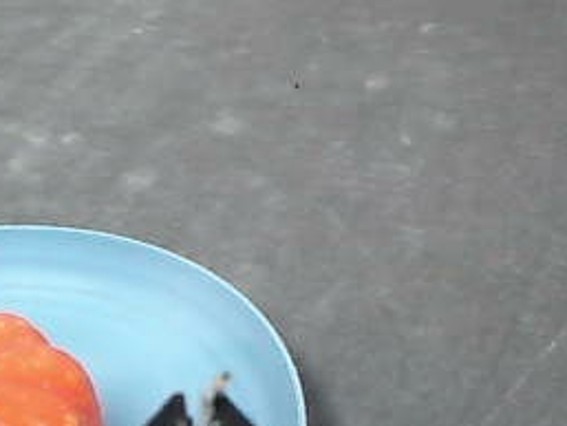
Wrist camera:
Question: Distance to the spot at pixel [309, 76] exceeds distance to the spot at pixel [506, 338] by how much?
Answer: 18.4 centimeters

Question: Which is more close to camera, the spot at pixel [455, 60] or the spot at pixel [159, 341]?
Answer: the spot at pixel [159, 341]

Question: The spot at pixel [109, 402] vs the spot at pixel [373, 265], which is nearer the lens?
Answer: the spot at pixel [109, 402]

Question: The spot at pixel [144, 336] is how far from the camera?
Answer: 33.0 centimeters

